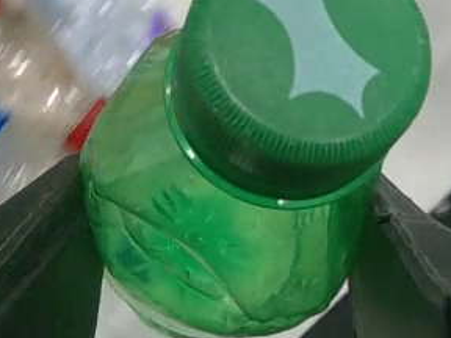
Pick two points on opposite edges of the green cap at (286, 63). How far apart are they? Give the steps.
Real size ≈ 2.7 cm
Opposite edges: (188, 14), (408, 124)
Size in pixels = √((408 - 188)² + (124 - 14)²) = 246 px
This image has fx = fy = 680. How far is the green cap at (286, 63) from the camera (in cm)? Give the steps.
Depth = focal length × real size / size in pixels = 680 × 2.7 / 246 = 7.5 cm
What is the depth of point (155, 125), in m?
0.11
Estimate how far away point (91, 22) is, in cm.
40.3
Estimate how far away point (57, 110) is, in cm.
35.6
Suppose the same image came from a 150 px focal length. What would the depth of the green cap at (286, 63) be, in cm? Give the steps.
Depth = focal length × real size / size in pixels = 150 × 2.7 / 246 = 1.6 cm
